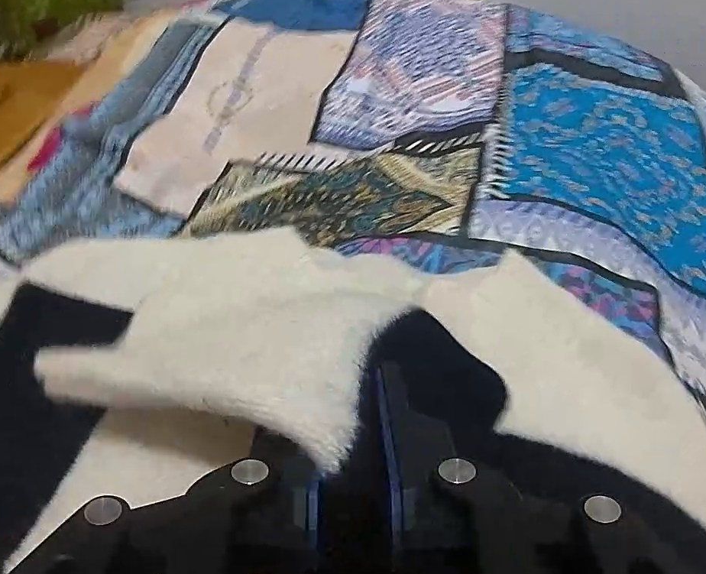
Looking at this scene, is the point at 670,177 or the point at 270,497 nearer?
the point at 270,497

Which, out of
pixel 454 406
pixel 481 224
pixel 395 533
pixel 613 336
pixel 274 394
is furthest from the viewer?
pixel 481 224

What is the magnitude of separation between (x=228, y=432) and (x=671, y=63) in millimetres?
1500

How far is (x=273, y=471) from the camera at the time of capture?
8.5cm

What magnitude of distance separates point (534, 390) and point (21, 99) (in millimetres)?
741

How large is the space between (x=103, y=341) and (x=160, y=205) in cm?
23.4

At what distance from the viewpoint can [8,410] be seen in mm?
170

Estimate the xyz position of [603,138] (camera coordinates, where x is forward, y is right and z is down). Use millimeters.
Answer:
(389, 240, -138)

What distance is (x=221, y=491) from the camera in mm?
79

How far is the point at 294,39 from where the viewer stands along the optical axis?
49.7 cm

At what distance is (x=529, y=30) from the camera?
0.463m

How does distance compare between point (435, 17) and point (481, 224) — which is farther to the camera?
point (435, 17)

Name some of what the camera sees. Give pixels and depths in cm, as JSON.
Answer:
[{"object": "garment", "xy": [236, 363], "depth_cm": 14.6}]

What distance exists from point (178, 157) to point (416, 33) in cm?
29.2

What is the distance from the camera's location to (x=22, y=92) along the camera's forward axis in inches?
21.63

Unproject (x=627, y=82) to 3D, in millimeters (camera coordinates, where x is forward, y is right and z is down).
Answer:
(417, 301, -219)

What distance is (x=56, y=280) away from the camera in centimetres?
21.7

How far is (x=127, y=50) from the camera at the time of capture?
504mm
